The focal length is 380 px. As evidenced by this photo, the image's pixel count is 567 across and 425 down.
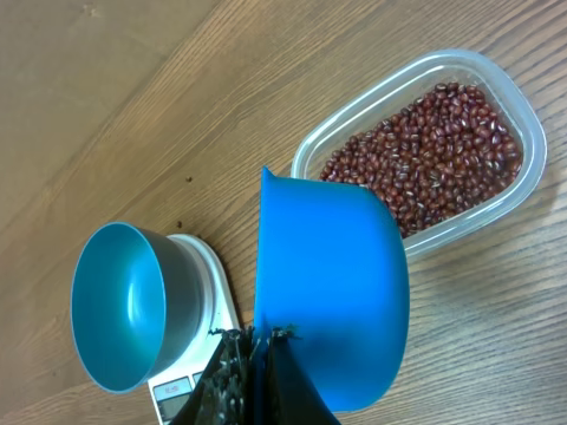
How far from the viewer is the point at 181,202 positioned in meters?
0.485

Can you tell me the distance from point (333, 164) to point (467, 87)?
0.109 metres

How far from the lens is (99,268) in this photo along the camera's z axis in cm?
43.5

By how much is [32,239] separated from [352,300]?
31.27 inches

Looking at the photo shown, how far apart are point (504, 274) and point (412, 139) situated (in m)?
0.117

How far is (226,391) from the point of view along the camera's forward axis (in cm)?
6.3

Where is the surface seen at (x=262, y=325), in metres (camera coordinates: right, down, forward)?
(-0.005, 0.028, 0.095)

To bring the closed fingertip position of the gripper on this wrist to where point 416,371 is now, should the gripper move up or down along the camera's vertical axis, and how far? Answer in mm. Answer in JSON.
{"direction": "down", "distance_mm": 92}

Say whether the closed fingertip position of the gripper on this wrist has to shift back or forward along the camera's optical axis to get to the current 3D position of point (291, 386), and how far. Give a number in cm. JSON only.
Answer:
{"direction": "back", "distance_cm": 3.0}

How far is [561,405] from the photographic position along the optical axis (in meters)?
0.258

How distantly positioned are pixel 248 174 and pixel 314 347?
1.111 feet

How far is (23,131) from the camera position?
0.570m

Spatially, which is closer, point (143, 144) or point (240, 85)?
point (240, 85)

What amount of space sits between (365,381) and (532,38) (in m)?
0.299

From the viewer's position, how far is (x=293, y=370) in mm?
71

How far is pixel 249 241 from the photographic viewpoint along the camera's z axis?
1.367ft

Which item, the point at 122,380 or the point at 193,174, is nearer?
the point at 122,380

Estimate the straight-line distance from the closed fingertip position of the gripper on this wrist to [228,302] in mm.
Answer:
317

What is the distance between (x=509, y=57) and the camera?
0.295 m

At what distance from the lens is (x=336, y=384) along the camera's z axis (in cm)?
10.4

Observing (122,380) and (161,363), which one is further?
(122,380)

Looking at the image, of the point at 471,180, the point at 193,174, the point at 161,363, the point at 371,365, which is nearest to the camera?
the point at 371,365

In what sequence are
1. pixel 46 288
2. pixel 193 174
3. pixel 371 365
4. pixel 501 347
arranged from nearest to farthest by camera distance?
pixel 371 365 → pixel 501 347 → pixel 193 174 → pixel 46 288

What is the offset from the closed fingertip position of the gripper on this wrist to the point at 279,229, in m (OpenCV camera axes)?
(0.004, -0.030, 0.009)

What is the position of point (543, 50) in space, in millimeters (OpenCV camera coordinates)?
(188, -117, 283)

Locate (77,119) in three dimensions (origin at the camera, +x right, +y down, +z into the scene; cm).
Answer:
(-32.6, -14.6, 58.6)
